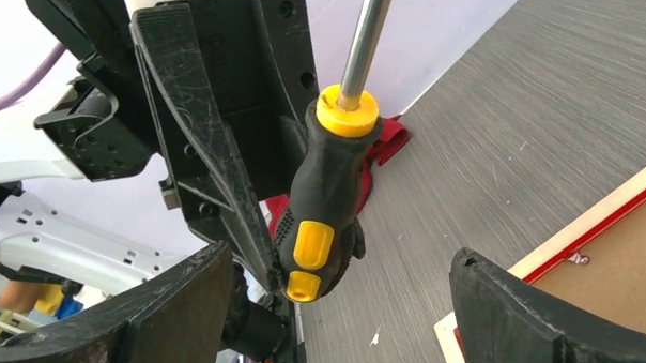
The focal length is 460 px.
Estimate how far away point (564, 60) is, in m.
0.492
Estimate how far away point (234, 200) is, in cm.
17.9
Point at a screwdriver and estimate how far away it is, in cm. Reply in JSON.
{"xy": [314, 233], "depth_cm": 15.3}
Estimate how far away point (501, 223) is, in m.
0.431
